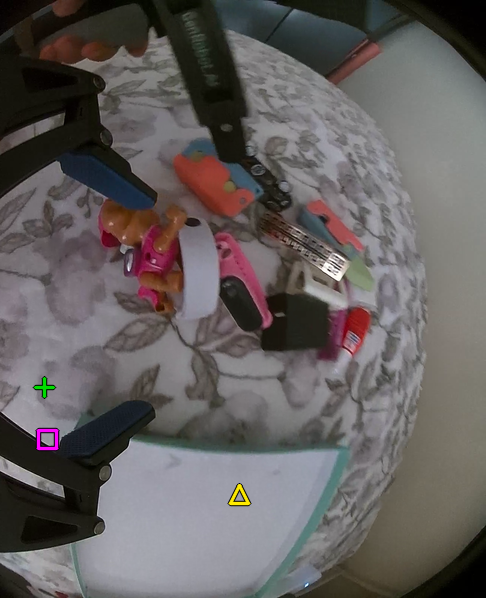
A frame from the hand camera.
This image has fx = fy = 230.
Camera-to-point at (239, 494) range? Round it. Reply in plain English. I'd say 6 inches.
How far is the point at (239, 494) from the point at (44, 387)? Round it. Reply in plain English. Looks like 7 inches.
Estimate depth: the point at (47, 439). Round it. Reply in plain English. That's 4 inches.
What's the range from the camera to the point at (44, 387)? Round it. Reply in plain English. 4 inches.
